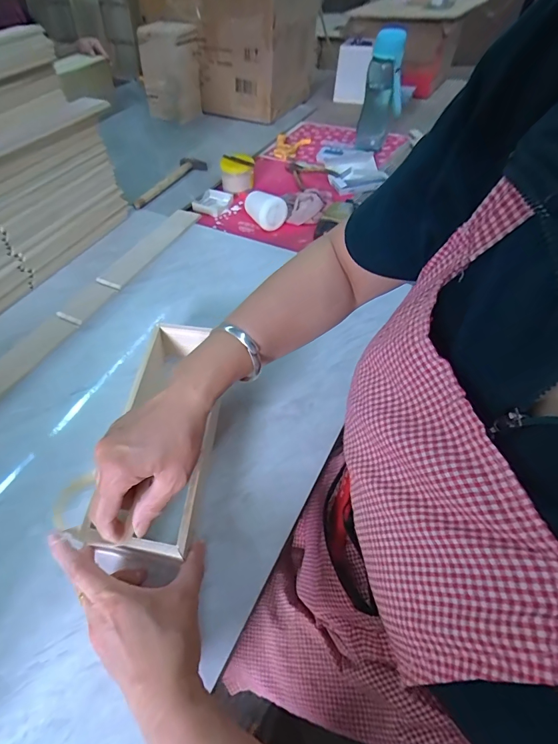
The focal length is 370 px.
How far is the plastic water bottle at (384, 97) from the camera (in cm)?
90.8
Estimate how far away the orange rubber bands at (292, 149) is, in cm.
103.4
